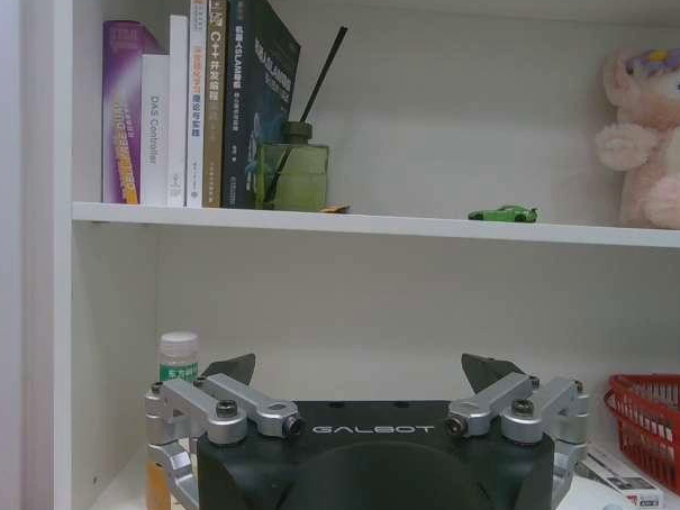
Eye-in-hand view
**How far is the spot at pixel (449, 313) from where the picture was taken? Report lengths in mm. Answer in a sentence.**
The estimated depth of the spot at pixel (449, 313) from the camera is 708 millimeters.

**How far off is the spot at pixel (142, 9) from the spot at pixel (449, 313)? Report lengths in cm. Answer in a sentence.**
The estimated distance from the spot at pixel (142, 9) to the spot at pixel (449, 313) is 61.7 centimeters.

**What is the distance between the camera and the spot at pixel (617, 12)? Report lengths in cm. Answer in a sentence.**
From where the picture was taken, the spot at pixel (617, 12) is about 65.1 centimeters away.

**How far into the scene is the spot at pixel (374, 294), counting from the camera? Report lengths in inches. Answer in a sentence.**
The distance from the camera to the spot at pixel (374, 294) is 27.6 inches.

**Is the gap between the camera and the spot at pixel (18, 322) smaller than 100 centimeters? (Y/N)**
Y.

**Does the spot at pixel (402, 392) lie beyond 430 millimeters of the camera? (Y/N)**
Y.

